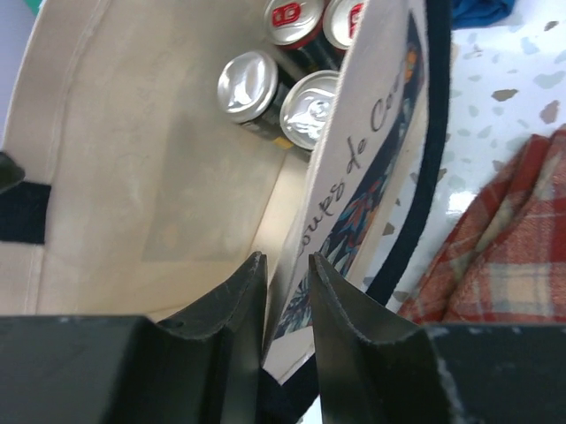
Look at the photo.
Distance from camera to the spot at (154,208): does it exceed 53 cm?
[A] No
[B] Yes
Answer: [A] No
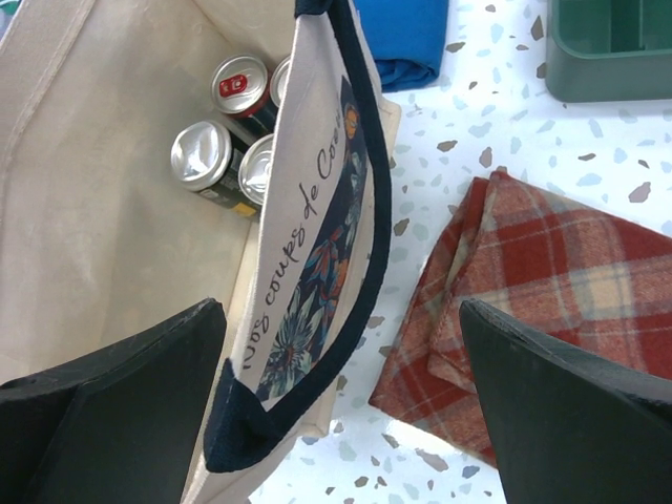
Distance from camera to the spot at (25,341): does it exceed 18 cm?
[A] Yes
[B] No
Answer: [A] Yes
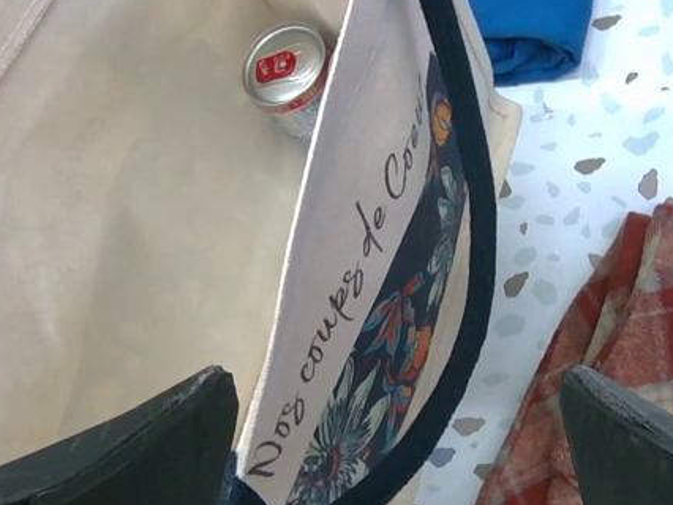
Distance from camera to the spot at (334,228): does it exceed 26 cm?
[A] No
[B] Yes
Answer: [A] No
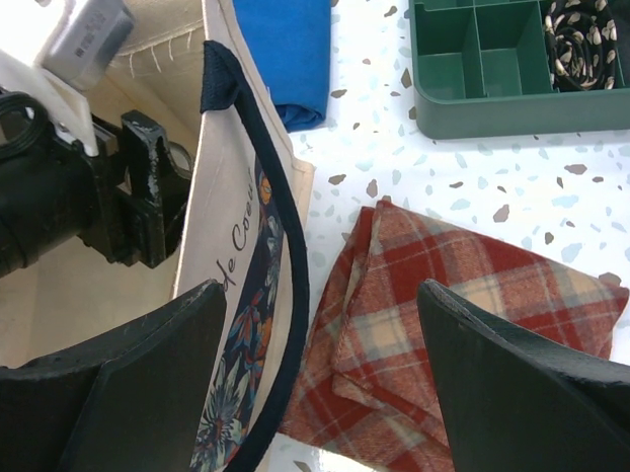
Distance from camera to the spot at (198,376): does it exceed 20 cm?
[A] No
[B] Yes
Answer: [A] No
